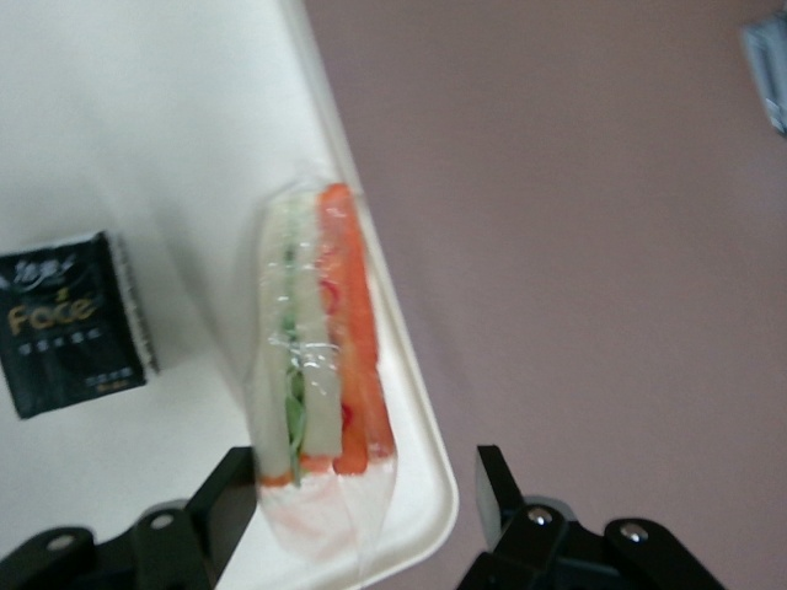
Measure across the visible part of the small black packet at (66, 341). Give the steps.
Real size ~ 6.8 cm
Endpoints: (39, 248), (83, 400)
Size in the image = sqrt((83 - 39)**2 + (400 - 248)**2) = 158 px
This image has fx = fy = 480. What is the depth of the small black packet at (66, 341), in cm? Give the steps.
Depth = focal length * real size / size in the image = 480 * 6.8 / 158 = 20.7 cm
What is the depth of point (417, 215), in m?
0.27
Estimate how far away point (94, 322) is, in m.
0.20
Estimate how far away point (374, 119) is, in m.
0.26
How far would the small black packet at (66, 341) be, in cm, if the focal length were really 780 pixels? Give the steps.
Depth = focal length * real size / size in the image = 780 * 6.8 / 158 = 33.6 cm
